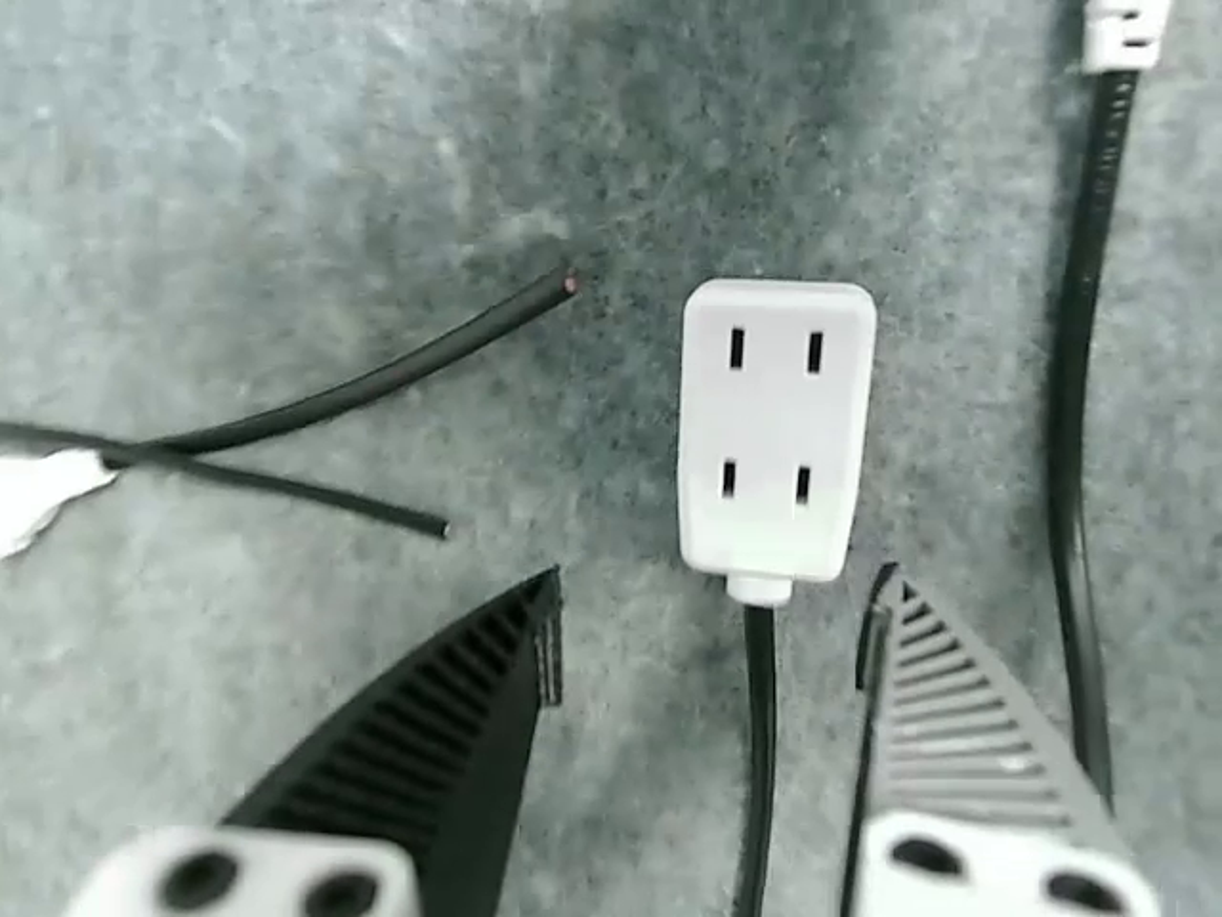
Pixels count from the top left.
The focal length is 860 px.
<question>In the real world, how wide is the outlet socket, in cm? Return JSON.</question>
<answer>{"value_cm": 3.0}</answer>
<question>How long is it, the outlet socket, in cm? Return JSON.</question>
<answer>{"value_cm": 4.8}</answer>
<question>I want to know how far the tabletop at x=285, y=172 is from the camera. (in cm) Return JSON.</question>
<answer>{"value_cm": 16.7}</answer>
